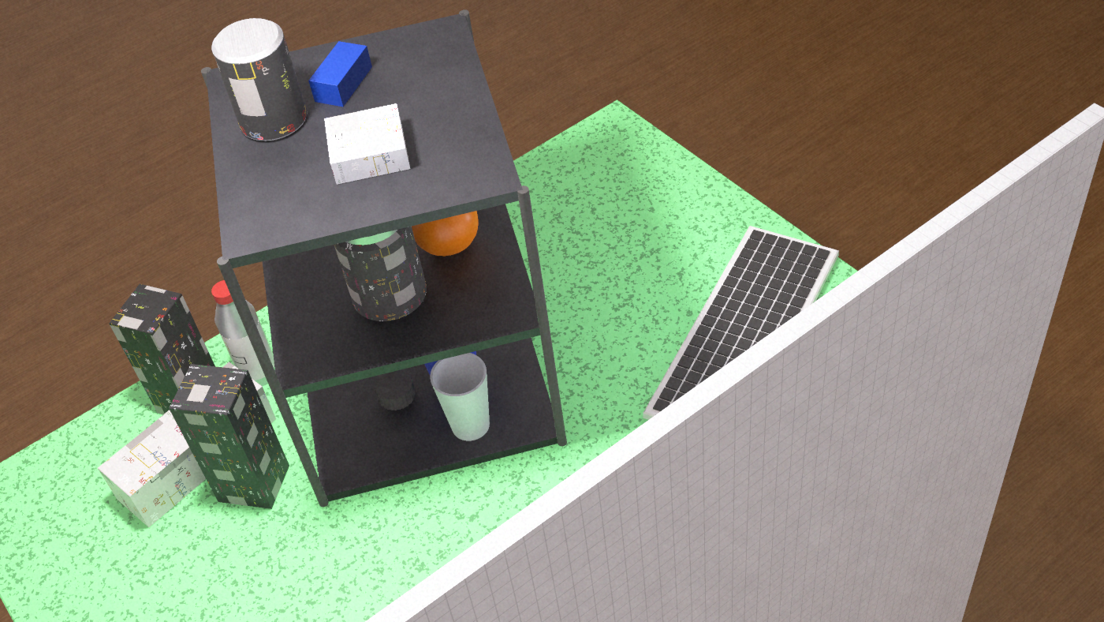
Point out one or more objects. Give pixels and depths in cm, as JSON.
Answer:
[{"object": "cup", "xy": [467, 406], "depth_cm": 152.7}, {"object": "block", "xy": [340, 73], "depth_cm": 137.9}]

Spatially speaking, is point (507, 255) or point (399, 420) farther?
point (399, 420)

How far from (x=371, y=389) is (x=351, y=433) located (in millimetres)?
72

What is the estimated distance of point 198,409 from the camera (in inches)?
56.43

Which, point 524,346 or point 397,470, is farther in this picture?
point 524,346

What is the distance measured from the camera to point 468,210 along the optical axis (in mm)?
1275

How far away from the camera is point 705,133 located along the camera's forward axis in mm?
3369

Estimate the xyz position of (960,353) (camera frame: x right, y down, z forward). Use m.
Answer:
(0.438, 0.045, 1.367)

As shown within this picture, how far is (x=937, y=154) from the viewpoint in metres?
3.229

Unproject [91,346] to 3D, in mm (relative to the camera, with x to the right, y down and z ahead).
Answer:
(-1111, 86, 3071)

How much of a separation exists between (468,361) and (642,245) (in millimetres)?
373

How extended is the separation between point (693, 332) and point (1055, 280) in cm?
45.5

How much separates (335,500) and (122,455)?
26.4 centimetres

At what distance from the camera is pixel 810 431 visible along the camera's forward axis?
4.052 ft

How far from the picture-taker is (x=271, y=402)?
1.680 meters

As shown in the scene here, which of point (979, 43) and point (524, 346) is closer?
point (524, 346)

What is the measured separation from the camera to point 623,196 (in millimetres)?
1877

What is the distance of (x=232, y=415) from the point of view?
1437 mm
